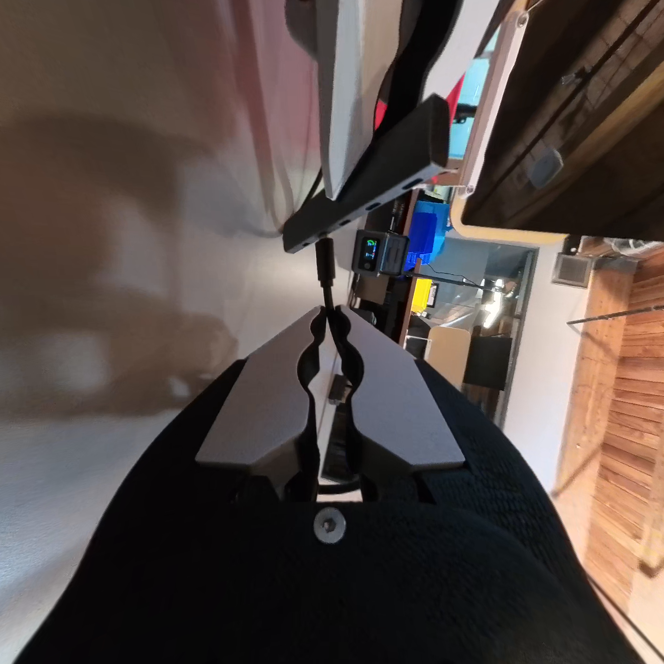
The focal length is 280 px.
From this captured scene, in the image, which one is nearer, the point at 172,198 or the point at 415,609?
the point at 415,609

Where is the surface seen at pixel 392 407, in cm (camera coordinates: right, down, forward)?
(1.7, 2.1, 7.8)

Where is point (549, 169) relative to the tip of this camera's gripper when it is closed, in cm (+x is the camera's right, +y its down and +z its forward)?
(34.9, -24.7, 29.2)

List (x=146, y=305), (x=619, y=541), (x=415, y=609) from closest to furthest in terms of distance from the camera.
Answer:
(x=415, y=609) < (x=146, y=305) < (x=619, y=541)

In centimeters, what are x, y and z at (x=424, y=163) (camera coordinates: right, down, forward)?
(2.8, -5.1, 8.5)

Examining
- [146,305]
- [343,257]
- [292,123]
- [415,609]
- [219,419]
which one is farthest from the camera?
[343,257]

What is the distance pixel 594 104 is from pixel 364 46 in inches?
21.84

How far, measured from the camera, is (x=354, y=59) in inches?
3.29

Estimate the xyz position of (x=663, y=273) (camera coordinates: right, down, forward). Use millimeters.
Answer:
(3546, -623, 2977)

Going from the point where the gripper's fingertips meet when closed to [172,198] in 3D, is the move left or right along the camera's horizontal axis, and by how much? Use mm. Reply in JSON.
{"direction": "left", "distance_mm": 62}

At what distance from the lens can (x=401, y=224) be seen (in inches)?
72.00

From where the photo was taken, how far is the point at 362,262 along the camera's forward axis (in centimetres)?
49.2

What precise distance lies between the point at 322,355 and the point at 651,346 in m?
4.212

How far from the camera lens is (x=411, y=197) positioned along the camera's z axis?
70.06 inches

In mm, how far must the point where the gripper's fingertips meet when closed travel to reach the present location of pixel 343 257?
290

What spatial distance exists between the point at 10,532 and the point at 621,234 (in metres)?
0.775

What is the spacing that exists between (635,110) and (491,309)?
133.4 centimetres

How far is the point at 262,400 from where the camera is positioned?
81 millimetres

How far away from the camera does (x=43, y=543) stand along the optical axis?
0.089 metres

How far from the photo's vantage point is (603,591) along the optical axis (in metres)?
2.338

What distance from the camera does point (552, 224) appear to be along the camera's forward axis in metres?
0.489

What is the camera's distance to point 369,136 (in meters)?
0.100

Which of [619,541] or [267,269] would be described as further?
[619,541]

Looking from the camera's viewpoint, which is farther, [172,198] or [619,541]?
[619,541]

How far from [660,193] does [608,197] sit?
8.2cm

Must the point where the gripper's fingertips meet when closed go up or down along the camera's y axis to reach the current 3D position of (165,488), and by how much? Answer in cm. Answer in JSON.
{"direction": "down", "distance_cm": 4.7}

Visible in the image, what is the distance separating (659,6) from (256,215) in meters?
2.719
